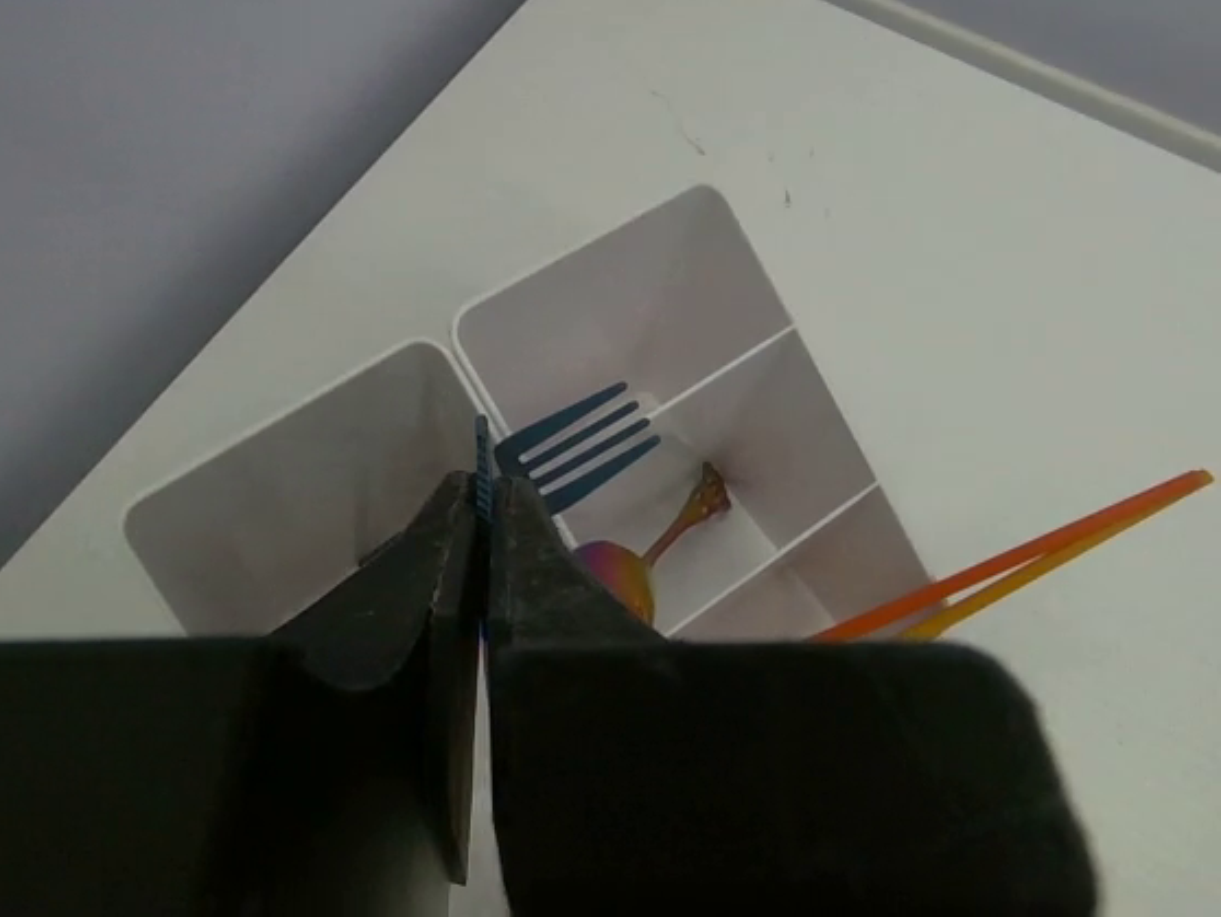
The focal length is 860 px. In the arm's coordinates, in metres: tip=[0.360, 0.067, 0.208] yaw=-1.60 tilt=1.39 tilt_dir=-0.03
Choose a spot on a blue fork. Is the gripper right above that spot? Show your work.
Blue fork: at (556, 473)
Where the gripper would land: (505, 695)
Offset right in the picture ≈ 0.014 m
Offset up in the picture ≈ 0.028 m
Picture right, in the arm's axes = (cos(yaw), sin(yaw)) = (cos(-1.60), sin(-1.60)) = (-0.029, -1.000)
Picture up, in the arm's axes = (-sin(yaw), cos(yaw)) = (1.000, -0.029)
Move = offset right · picture right + offset up · picture up = 0.014 · (-0.029, -1.000) + 0.028 · (1.000, -0.029) = (0.028, -0.015) m
Target = tip + move = (0.360, 0.067) + (0.028, -0.015) = (0.388, 0.052) m
Distance to move = √(0.028² + (-0.015)²) = 0.032 m
Lined up (within 0.02 m)? 0.032 ≥ 0.02, so no
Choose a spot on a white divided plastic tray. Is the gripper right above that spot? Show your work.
White divided plastic tray: at (664, 305)
Where the gripper would land: (505, 695)
Offset right in the picture ≈ 0.056 m
Offset up in the picture ≈ 0.117 m
Picture right, in the arm's axes = (cos(yaw), sin(yaw)) = (cos(-1.60), sin(-1.60)) = (-0.029, -1.000)
Picture up, in the arm's axes = (-sin(yaw), cos(yaw)) = (1.000, -0.029)
Move = offset right · picture right + offset up · picture up = 0.056 · (-0.029, -1.000) + 0.117 · (1.000, -0.029) = (0.115, -0.059) m
Target = tip + move = (0.360, 0.067) + (0.115, -0.059) = (0.475, 0.008) m
Distance to move = √(0.115² + (-0.059)²) = 0.129 m
Lined up (within 0.02 m)? 0.129 ≥ 0.02, so no
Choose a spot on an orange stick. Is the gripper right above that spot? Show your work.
Orange stick: at (882, 616)
Where the gripper would land: (505, 695)
Offset right in the picture ≈ 0.118 m
Offset up in the picture ≈ 0.011 m
Picture right, in the arm's axes = (cos(yaw), sin(yaw)) = (cos(-1.60), sin(-1.60)) = (-0.029, -1.000)
Picture up, in the arm's axes = (-sin(yaw), cos(yaw)) = (1.000, -0.029)
Move = offset right · picture right + offset up · picture up = 0.118 · (-0.029, -1.000) + 0.011 · (1.000, -0.029) = (0.008, -0.118) m
Target = tip + move = (0.360, 0.067) + (0.008, -0.118) = (0.368, -0.051) m
Distance to move = √(0.008² + (-0.118)²) = 0.118 m
Lined up (within 0.02 m)? 0.118 ≥ 0.02, so no
